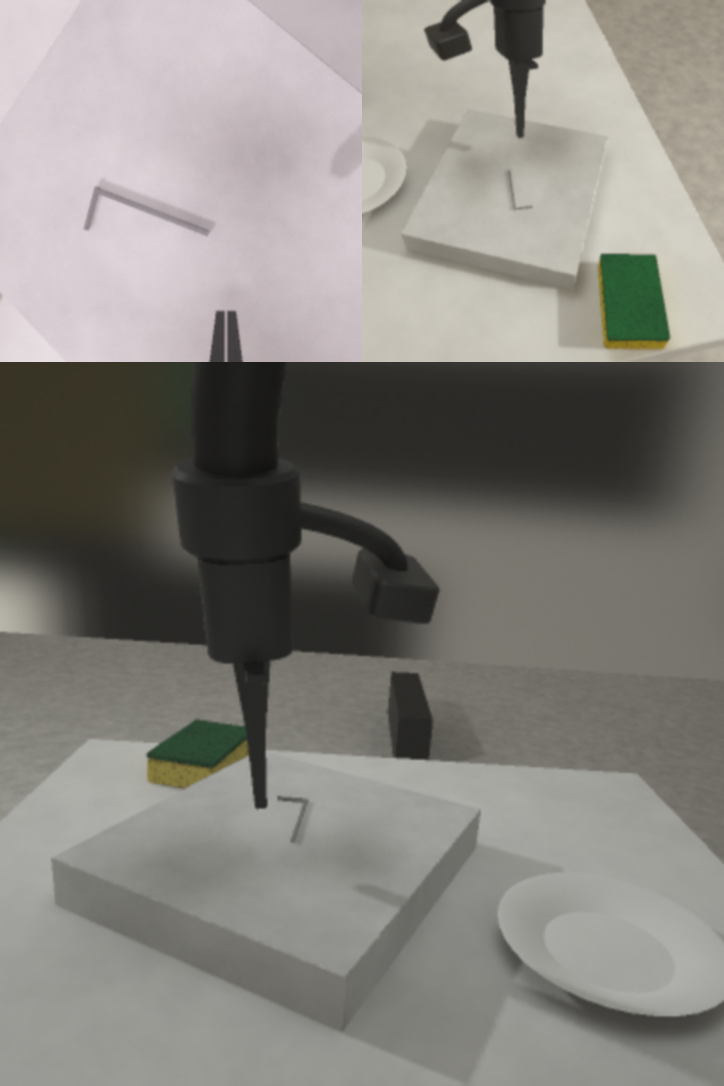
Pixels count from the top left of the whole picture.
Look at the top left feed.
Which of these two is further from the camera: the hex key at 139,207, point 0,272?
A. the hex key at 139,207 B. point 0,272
B. point 0,272
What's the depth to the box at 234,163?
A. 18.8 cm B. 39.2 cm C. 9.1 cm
A. 18.8 cm
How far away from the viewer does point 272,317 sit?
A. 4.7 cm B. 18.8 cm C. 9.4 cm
B. 18.8 cm
